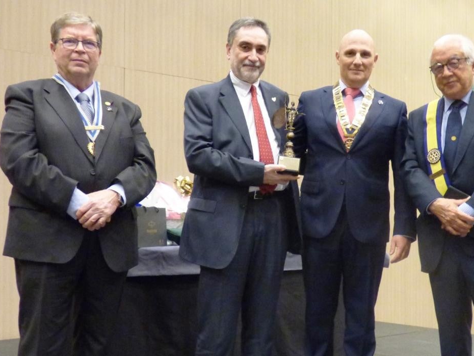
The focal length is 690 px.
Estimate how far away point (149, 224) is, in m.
3.36
